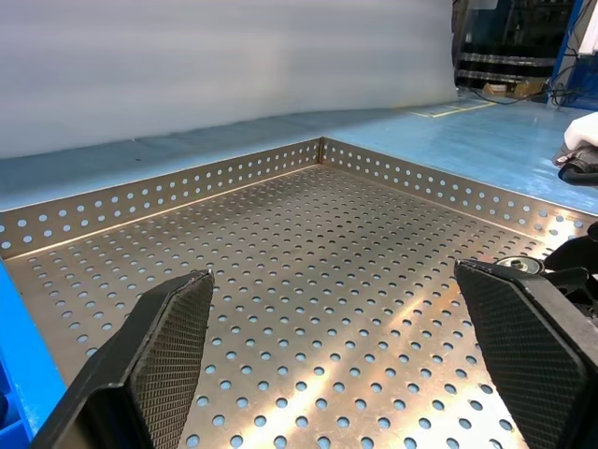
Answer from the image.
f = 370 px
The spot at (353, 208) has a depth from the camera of 0.412 m.
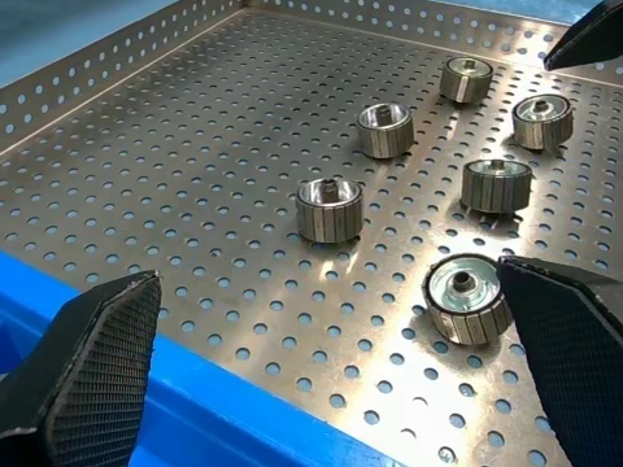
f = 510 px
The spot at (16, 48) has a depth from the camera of 0.422 m.
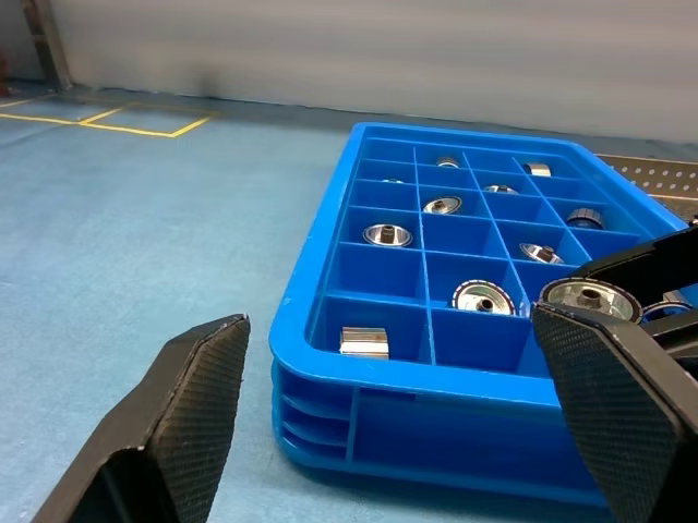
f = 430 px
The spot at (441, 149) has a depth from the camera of 0.432 m.
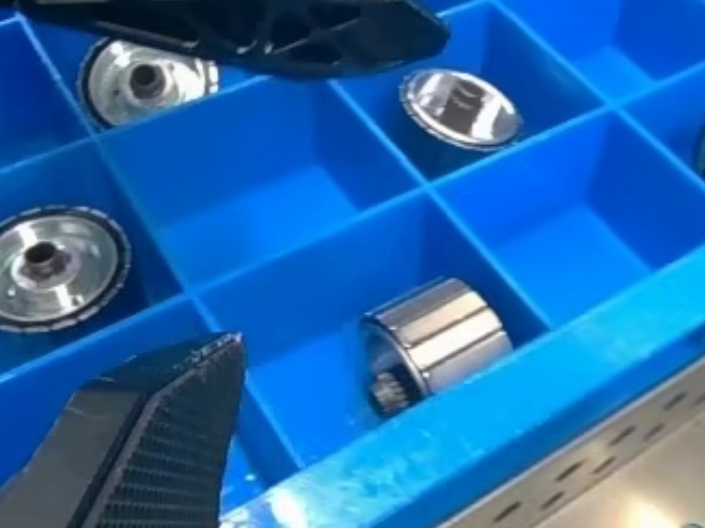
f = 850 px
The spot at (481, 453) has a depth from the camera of 0.135 m.
